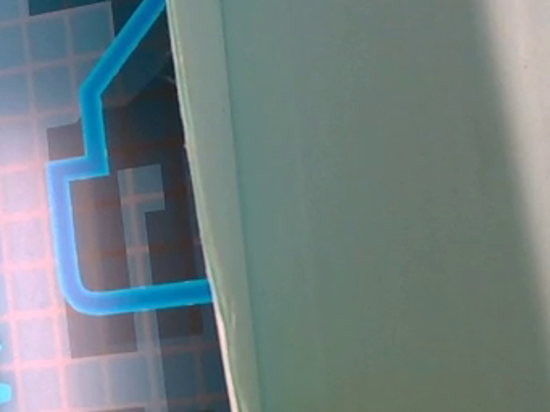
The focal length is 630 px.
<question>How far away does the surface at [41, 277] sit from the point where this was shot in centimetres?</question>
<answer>Approx. 46.7 centimetres.</answer>
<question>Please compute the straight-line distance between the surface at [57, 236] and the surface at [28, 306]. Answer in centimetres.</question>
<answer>Approx. 5.7 centimetres.</answer>
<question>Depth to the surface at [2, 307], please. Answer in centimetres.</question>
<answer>Approx. 46.9 centimetres.</answer>
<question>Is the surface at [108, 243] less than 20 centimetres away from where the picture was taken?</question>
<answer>No.</answer>
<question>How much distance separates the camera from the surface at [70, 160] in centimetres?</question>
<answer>Approx. 47.3 centimetres.</answer>
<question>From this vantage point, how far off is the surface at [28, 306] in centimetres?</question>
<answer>Approx. 46.7 centimetres.</answer>
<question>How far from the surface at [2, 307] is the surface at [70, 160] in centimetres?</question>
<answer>Approx. 12.4 centimetres.</answer>
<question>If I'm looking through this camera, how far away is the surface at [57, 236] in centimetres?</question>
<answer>Approx. 46.9 centimetres.</answer>
